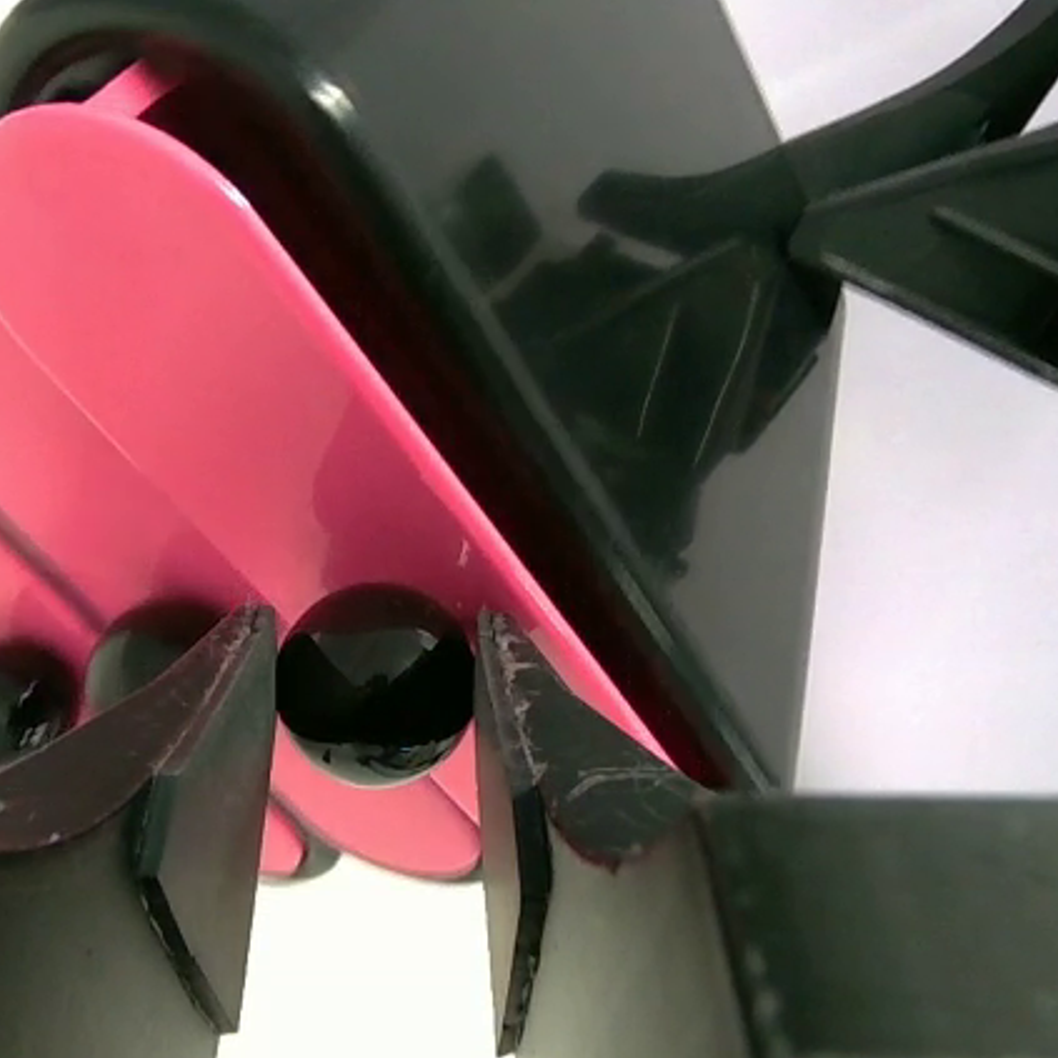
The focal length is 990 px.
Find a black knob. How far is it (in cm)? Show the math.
Location: (376, 661)
Edges: (376, 586), (376, 784)
Apparent size = 784 − 586 = 198 px
Physical size ≈ 2.9 cm
Distance = focal length × physical size ÷ apparent size = 990 × 2.9 ÷ 198 = 14.5 cm
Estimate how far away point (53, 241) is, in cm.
13.3
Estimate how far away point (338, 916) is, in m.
0.329
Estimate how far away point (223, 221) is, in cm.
12.1
